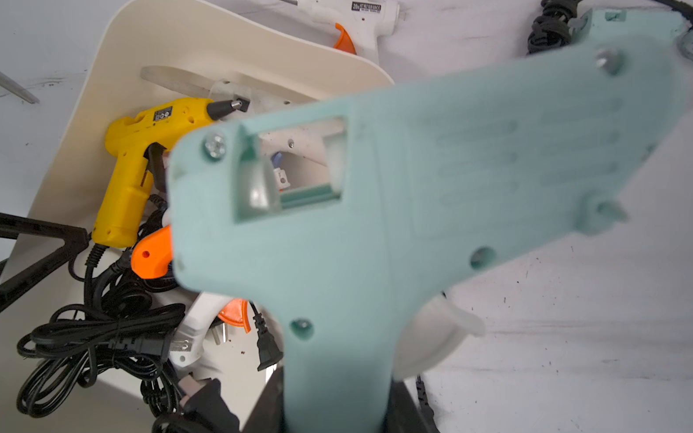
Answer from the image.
Which is closer to the camera if you compare the spot at pixel x=85, y=346 and the spot at pixel x=201, y=49? Tell me briefly.
That's the spot at pixel x=85, y=346.
Report the depth value at the spot at pixel x=536, y=79. (in meters) Tell me briefly.
It's roughly 0.057 metres from the lens.
Based on this photo, what's the distance between the spot at pixel x=539, y=316 and the spot at pixel x=536, y=79? (in meters) Tell me briefly.
They're about 0.298 metres apart.
Need the closer of the spot at pixel x=539, y=316 and the spot at pixel x=196, y=218 to the camera. Tell me briefly.
The spot at pixel x=196, y=218, by the look of it.
